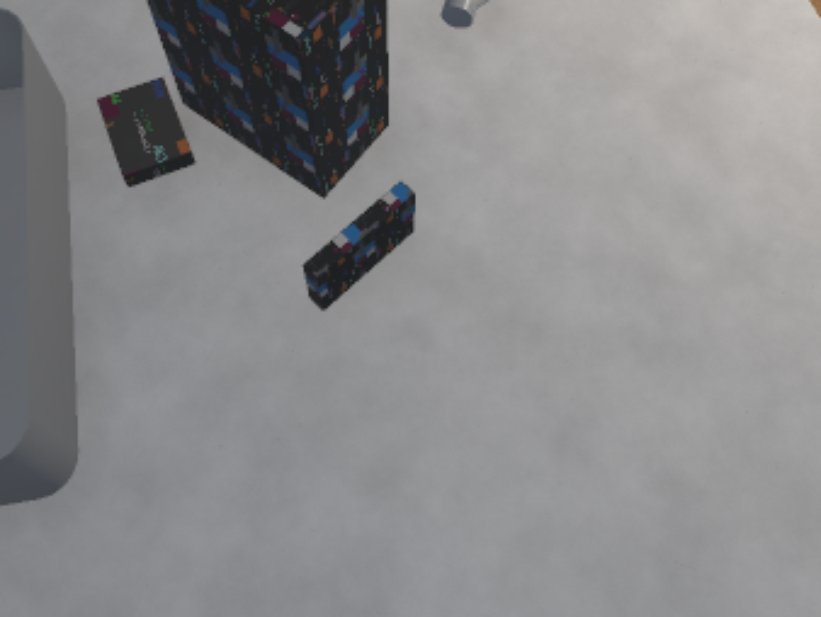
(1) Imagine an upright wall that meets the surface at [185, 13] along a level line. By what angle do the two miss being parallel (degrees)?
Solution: 0
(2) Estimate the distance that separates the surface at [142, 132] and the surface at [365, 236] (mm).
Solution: 240
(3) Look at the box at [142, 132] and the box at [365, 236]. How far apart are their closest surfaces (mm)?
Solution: 166
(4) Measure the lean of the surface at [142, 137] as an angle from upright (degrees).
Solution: 90
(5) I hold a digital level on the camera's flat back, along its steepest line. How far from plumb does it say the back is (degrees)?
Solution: 68
